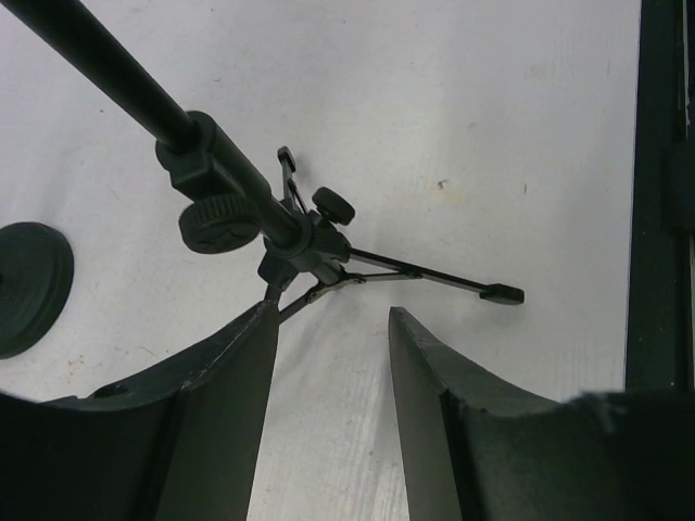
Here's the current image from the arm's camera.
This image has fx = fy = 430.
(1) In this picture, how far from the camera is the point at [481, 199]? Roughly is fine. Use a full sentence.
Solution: Relative to the camera, the point at [481, 199] sits at a depth of 10 inches.
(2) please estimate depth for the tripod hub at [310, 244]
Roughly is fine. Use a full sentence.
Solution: Along the camera's viewing axis, the tripod hub at [310, 244] is 7 inches out.
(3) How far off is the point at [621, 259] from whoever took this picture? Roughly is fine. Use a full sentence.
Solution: In camera coordinates, the point at [621, 259] has a depth of 9 inches.
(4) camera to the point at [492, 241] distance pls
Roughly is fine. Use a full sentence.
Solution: The point at [492, 241] sits 10 inches from the camera.
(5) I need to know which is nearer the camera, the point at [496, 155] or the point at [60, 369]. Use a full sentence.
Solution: Of the point at [496, 155] and the point at [60, 369], the lower depth value goes to the point at [496, 155].
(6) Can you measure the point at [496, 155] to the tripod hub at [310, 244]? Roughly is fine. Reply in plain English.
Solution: Straight-line distance, the point at [496, 155] to the tripod hub at [310, 244]: 6 inches.
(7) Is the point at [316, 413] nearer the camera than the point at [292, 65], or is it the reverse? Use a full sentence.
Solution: From the camera's viewpoint, the closer of the point at [316, 413] and the point at [292, 65] is the point at [316, 413].
